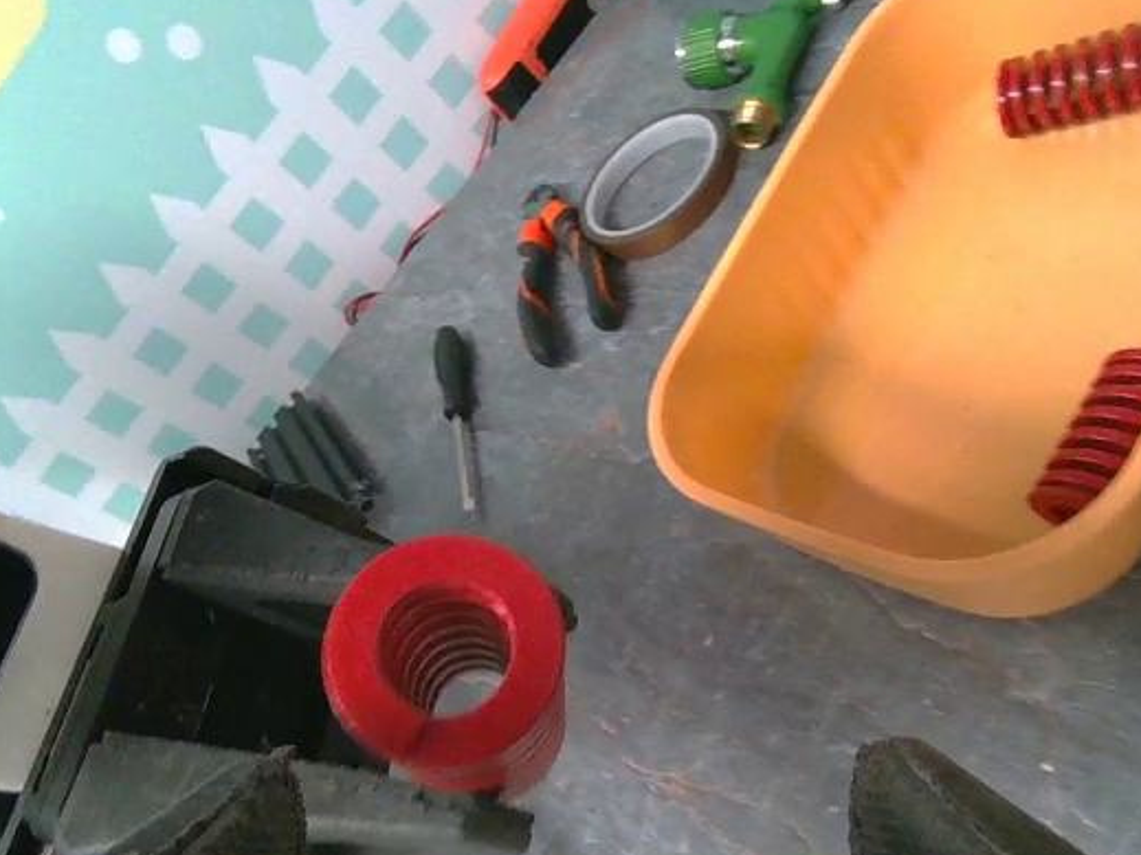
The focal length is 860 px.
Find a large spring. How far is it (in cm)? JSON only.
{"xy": [1106, 73], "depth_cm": 29.4}
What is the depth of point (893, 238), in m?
0.350
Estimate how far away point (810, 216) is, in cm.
33.2
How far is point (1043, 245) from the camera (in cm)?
30.8
